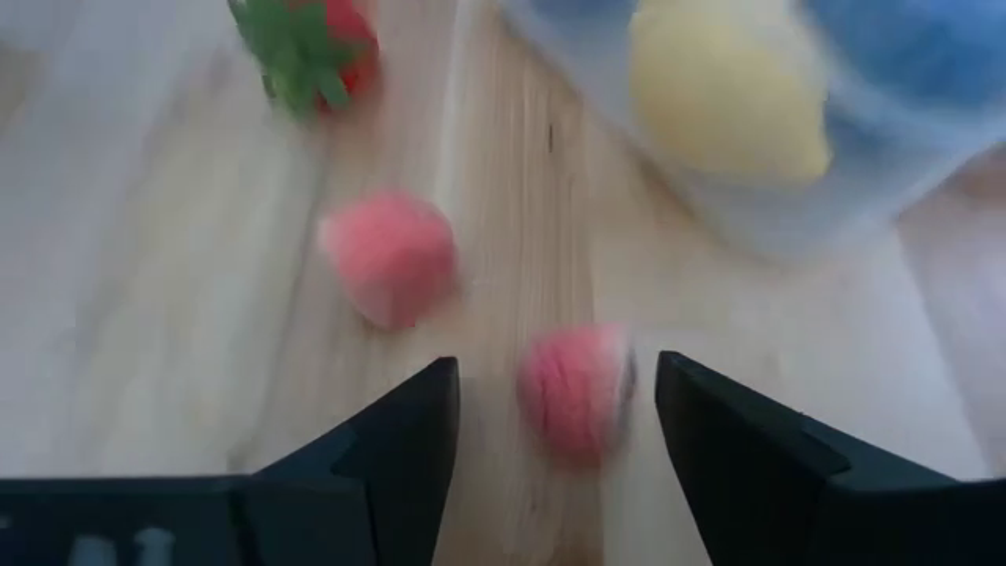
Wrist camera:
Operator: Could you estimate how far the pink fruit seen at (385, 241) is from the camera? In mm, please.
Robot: 112 mm
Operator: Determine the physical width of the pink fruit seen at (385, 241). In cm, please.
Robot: 2.8 cm
